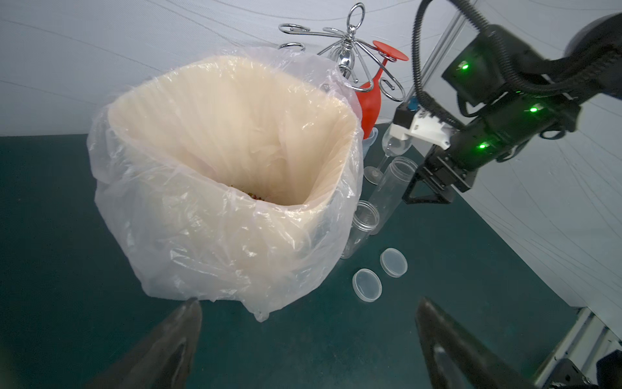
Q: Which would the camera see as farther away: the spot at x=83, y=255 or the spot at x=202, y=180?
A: spot at x=83, y=255
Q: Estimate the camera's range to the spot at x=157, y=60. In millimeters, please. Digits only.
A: 439
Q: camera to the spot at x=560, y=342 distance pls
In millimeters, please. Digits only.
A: 457
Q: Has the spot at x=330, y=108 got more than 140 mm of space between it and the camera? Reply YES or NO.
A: YES
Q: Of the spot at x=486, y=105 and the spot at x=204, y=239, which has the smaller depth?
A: spot at x=204, y=239
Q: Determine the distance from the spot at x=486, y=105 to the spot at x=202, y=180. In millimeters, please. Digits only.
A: 306
